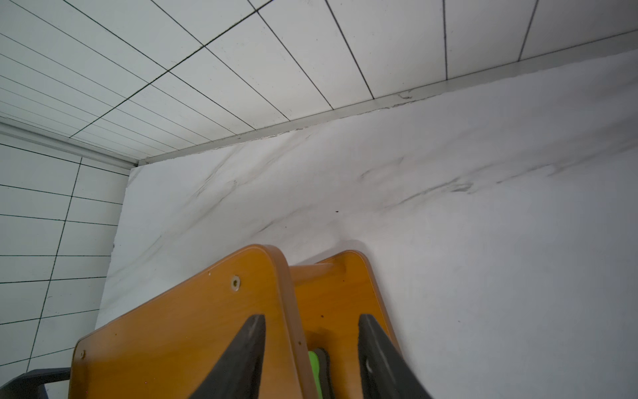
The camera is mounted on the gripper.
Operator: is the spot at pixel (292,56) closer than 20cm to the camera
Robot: Nope
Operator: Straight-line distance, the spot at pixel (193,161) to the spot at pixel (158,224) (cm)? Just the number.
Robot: 15.8
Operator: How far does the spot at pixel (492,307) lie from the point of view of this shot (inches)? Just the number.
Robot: 6.8
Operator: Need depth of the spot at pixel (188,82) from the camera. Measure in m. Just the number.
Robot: 0.297
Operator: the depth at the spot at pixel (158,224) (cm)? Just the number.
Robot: 49.3
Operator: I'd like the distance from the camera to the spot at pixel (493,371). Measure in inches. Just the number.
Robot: 6.5
